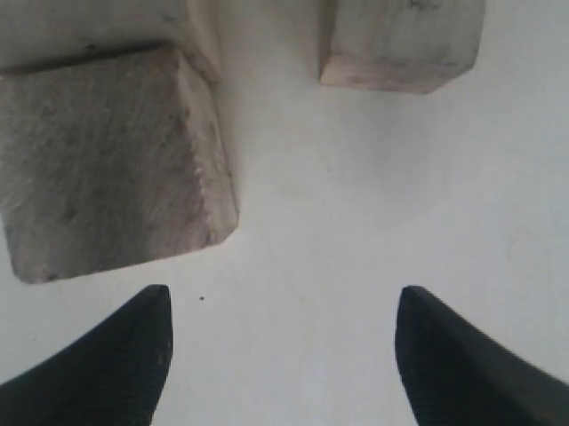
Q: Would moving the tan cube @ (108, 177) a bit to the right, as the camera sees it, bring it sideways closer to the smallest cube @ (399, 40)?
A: yes
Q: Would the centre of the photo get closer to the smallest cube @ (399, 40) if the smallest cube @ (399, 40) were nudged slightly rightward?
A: no
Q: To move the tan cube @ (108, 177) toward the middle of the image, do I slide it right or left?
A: right
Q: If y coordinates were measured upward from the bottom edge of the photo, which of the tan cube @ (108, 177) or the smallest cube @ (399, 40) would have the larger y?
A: the smallest cube
